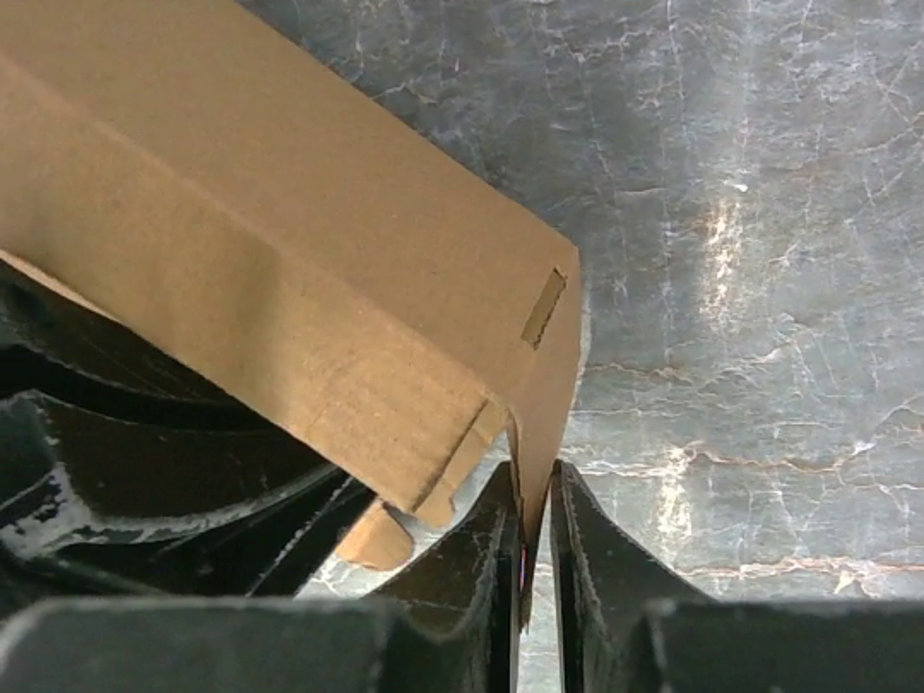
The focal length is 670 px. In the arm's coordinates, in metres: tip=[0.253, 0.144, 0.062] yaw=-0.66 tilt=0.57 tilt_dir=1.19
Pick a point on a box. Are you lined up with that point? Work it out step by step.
Box: pixel (199, 180)
Where the gripper would land: (564, 401)
Error right in the picture ≈ -0.042 m
Error up in the picture ≈ 0.065 m
Picture right, in the arm's axes = (cos(yaw), sin(yaw)) = (cos(-0.66), sin(-0.66)) = (0.790, -0.613)
Picture up, in the arm's axes = (-sin(yaw), cos(yaw)) = (0.613, 0.790)
Move = error right · picture right + error up · picture up = -0.042 · (0.790, -0.613) + 0.065 · (0.613, 0.790) = (0.007, 0.077) m
New position = tip + move = (0.253, 0.144) + (0.007, 0.077) = (0.260, 0.221) m
Length of the move = √(0.007² + 0.077²) = 0.077 m
Lined up (within 0.02 m)? 0.077 ≥ 0.02, so no
